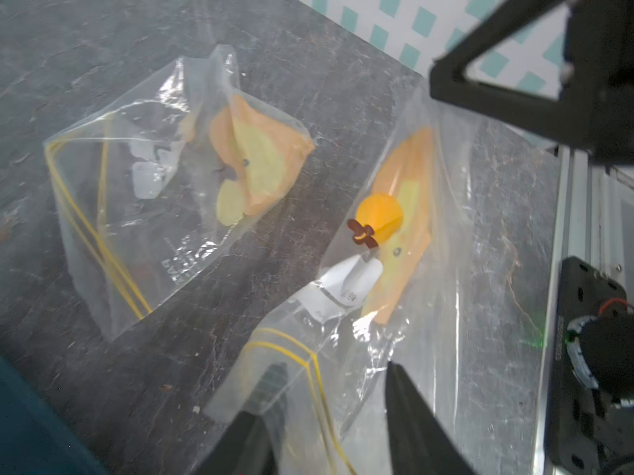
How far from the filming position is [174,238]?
0.229m

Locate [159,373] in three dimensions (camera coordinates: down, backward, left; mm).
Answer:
(86, -190, 106)

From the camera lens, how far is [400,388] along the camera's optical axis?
0.265ft

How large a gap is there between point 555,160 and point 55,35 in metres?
0.646

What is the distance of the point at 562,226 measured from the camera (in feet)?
1.026

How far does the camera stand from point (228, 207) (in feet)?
0.815

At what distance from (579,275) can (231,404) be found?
0.357m

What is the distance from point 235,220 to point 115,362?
0.124 m

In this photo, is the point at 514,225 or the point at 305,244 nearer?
the point at 305,244

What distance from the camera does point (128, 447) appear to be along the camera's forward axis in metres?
0.172

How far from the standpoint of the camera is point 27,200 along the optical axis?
22.3cm

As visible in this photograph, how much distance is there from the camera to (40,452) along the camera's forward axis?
0.533ft

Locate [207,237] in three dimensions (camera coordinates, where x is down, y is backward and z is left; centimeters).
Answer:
(0.0, -23.4, 9.3)

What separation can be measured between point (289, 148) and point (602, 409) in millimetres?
348

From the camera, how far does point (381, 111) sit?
1.132 ft

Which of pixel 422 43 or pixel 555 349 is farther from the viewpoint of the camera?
pixel 422 43

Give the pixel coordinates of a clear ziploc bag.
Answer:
(463, 246)

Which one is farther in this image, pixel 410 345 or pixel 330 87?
pixel 330 87
